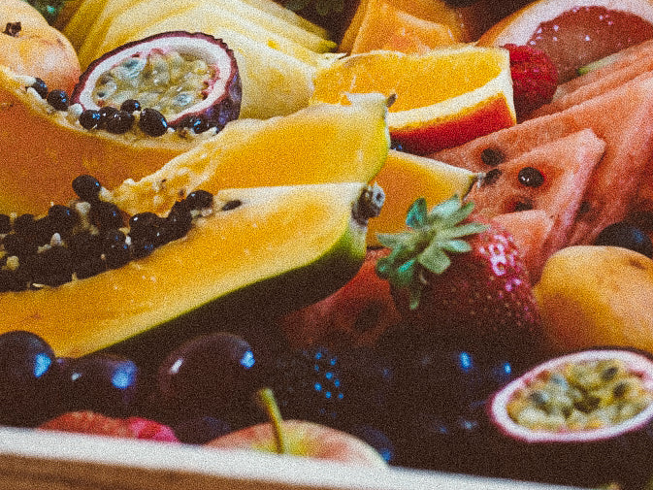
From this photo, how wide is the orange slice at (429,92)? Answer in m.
0.030 m
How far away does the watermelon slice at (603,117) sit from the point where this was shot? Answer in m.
0.612 m
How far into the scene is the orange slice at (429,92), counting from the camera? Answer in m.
0.625 m
